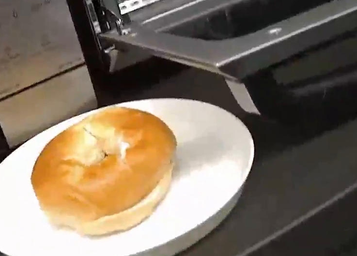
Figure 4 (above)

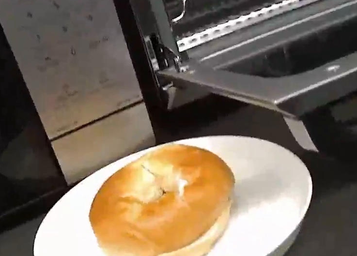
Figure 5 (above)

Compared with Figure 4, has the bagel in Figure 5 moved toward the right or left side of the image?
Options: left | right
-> right
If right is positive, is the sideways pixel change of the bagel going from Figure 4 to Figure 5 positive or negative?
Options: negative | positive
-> positive
